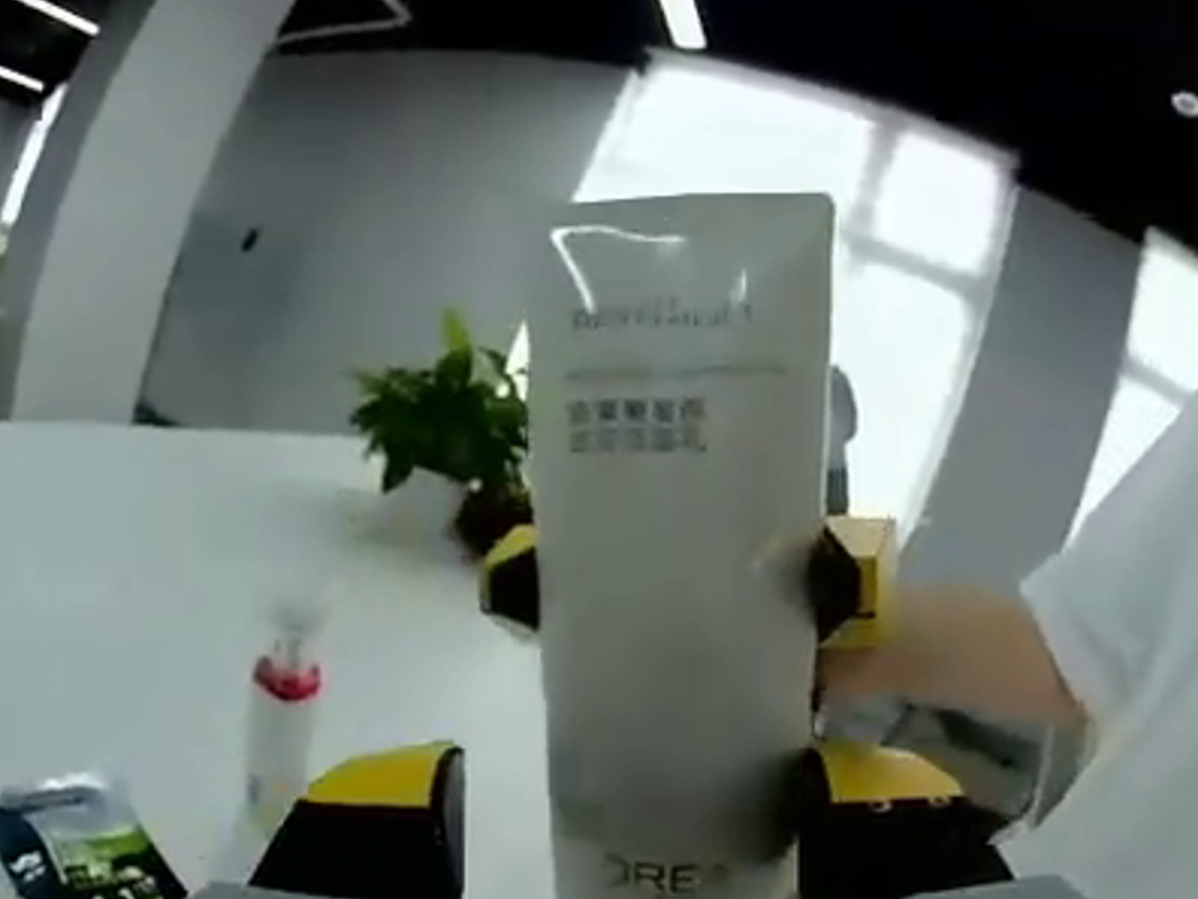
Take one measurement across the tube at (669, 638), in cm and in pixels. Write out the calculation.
True span ≈ 4.2 cm
Endpoints: (540, 635), (812, 643)
Span in the image = √((812 - 540)² + (643 - 635)²) = 272 px
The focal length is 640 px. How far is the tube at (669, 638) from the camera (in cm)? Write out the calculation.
Depth = focal length × true span / span in the image = 640 × 4.2 / 272 = 9.9 cm
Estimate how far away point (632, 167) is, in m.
2.376
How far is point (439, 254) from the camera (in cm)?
253.6
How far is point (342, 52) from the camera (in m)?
2.686
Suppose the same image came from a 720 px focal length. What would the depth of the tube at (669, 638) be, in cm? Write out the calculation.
Depth = focal length × true span / span in the image = 720 × 4.2 / 272 = 11.1 cm
